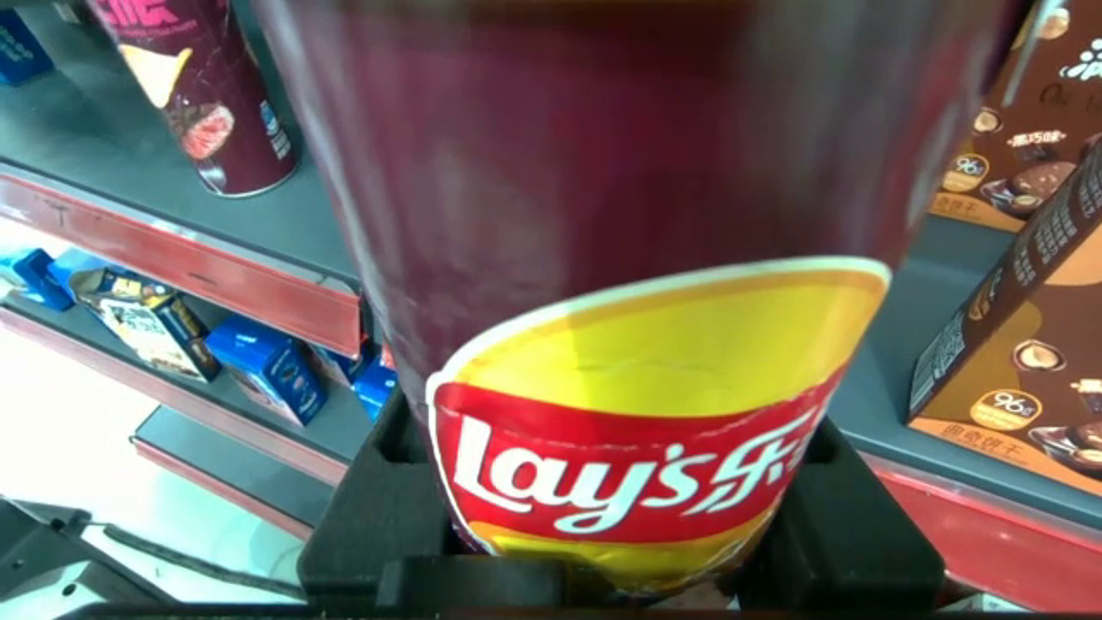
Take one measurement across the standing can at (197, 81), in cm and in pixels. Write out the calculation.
True size ≈ 6.1 cm
Edge pixels: (158, 107), (249, 48)
Size in the image = √((249 − 158)² + (107 − 48)²) = 108 px
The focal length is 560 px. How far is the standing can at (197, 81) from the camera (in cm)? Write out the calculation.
Distance = focal length × true size / size in the image = 560 × 6.1 / 108 = 31.6 cm
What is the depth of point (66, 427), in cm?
123.2
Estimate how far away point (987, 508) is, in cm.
21.8
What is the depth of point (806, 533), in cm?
7.5
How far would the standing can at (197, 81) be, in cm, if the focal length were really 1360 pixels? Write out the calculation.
Distance = focal length × true size / size in the image = 1360 × 6.1 / 108 = 76.8 cm
